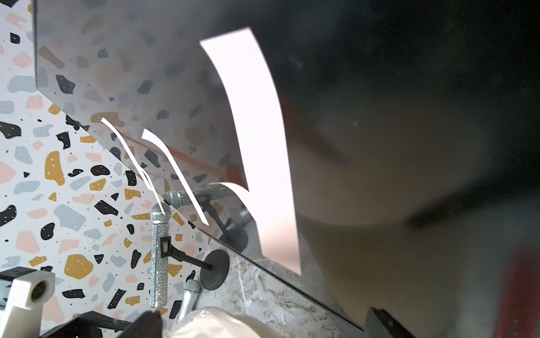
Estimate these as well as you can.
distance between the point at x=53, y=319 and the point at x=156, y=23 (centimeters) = 81.0
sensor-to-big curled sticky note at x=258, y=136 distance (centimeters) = 9.3
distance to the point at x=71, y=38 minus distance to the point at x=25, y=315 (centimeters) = -12.3
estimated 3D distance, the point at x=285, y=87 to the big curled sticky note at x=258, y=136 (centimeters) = 2.8
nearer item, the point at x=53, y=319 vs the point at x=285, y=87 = point at x=285, y=87
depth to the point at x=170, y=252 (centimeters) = 61.4
